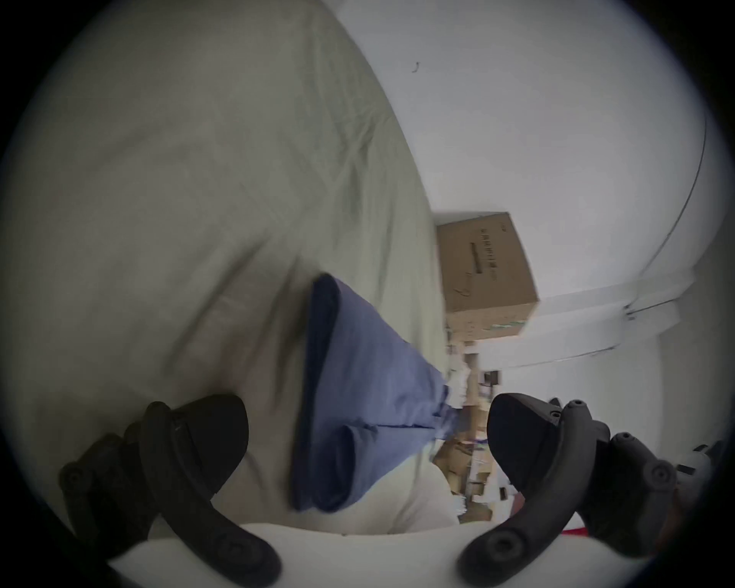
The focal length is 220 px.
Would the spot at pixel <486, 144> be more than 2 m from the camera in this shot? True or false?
False
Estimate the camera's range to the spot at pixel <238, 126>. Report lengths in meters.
0.087
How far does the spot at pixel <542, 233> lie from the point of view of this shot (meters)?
1.175
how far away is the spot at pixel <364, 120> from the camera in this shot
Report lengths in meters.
0.299
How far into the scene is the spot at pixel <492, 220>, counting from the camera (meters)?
1.131
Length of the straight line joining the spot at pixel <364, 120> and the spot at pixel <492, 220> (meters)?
1.138
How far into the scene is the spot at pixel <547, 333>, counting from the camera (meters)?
2.759
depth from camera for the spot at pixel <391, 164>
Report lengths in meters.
0.418
